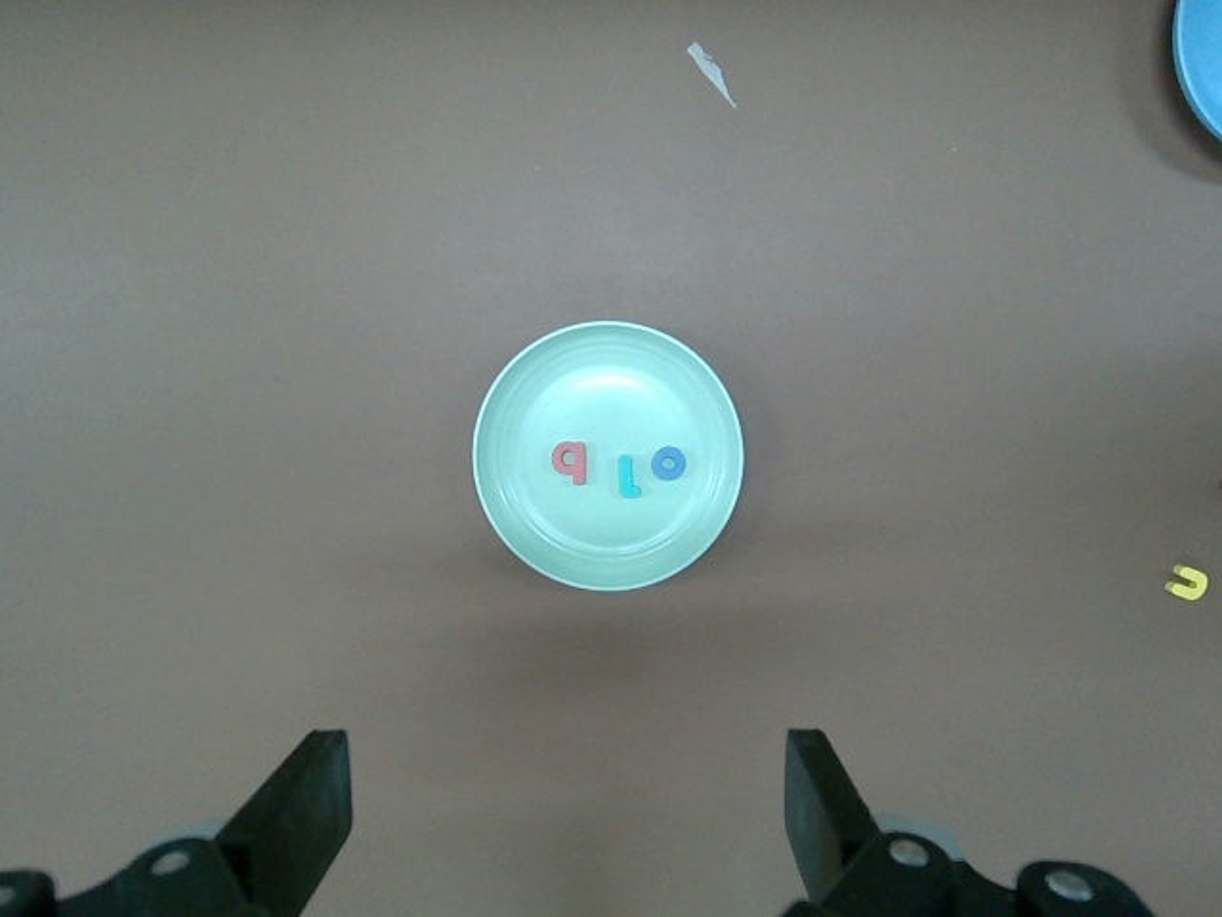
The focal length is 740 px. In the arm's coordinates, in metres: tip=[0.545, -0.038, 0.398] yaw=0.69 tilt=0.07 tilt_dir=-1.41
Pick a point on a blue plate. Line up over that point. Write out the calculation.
Blue plate: pixel (608, 434)
Where the gripper would land: (622, 470)
Error right in the image ≈ -0.010 m
Error up in the image ≈ 0.027 m
Image right, in the arm's axes = (cos(yaw), sin(yaw)) = (cos(0.69), sin(0.69)) = (0.771, 0.637)
Image up, in the arm's axes = (-sin(yaw), cos(yaw)) = (-0.637, 0.771)
Move = error right · image right + error up · image up = -0.010 · (0.771, 0.637) + 0.027 · (-0.637, 0.771) = (-0.025, 0.014) m
Target = tip + move = (0.545, -0.038) + (-0.025, 0.014) = (0.520, -0.024) m
Length of the move = √((-0.025)² + 0.014²) = 0.029 m
Lined up before the move (within 0.02 m)? 0.029 ≥ 0.02, so no
